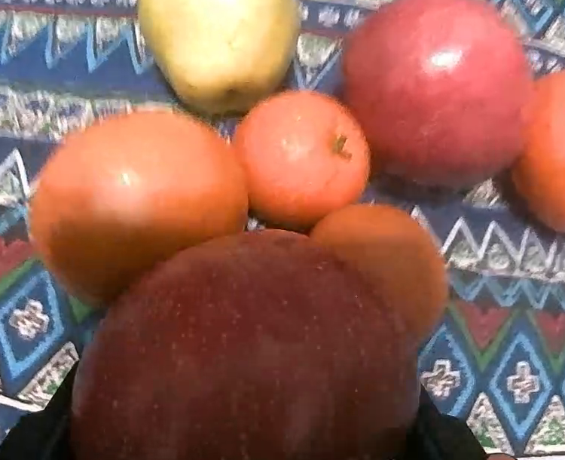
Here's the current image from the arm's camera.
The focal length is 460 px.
I need to know which of the spot at pixel (492, 40) and the spot at pixel (481, 337) is farther from the camera. Answer in JSON. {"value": "spot at pixel (481, 337)"}
distance from the spot at pixel (517, 133) to the spot at pixel (492, 40), in cm? Answer in JSON. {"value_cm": 3.2}
Let me know the depth of the spot at pixel (481, 203). [cm] Answer in JSON. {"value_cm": 18.3}
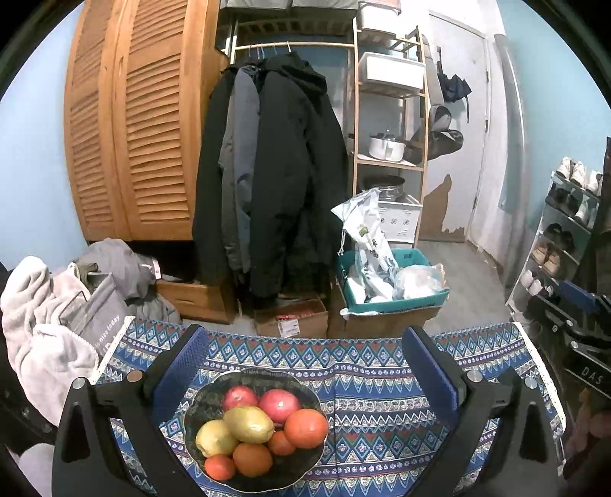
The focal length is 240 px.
I need to know which of the spot at pixel (374, 357) and the spot at pixel (408, 165) is farther from the camera. Answer in JSON. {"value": "spot at pixel (408, 165)"}
distance from the spot at pixel (349, 67) to the spot at pixel (374, 357), in cm? Answer in JSON. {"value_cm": 107.9}
Let me know the depth of the spot at pixel (393, 143). [cm] Answer in JSON. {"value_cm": 77.7}
